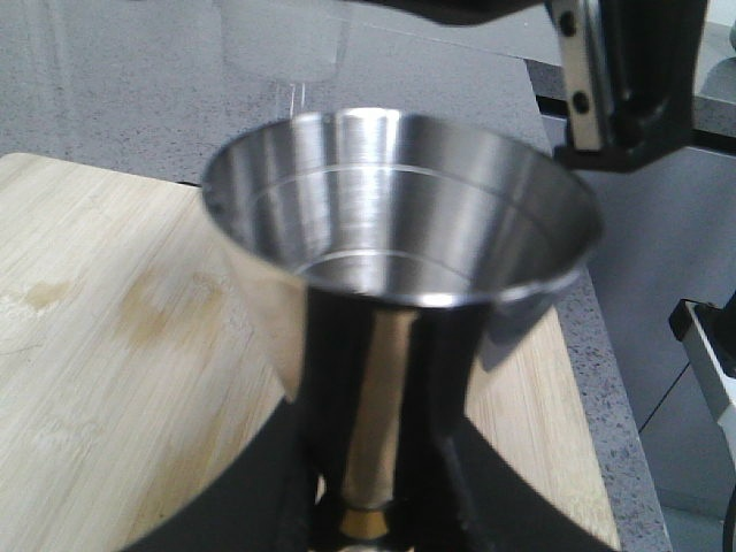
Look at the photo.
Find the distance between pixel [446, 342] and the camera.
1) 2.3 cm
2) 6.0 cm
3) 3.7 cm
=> 2) 6.0 cm
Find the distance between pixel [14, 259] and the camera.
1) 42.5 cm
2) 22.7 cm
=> 2) 22.7 cm
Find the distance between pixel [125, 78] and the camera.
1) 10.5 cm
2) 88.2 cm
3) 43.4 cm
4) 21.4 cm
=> 3) 43.4 cm
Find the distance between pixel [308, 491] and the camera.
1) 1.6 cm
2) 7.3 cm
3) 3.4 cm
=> 2) 7.3 cm
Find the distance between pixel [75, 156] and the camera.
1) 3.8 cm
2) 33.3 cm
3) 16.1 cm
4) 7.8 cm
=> 2) 33.3 cm
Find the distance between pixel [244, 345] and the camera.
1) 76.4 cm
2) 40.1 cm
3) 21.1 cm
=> 3) 21.1 cm
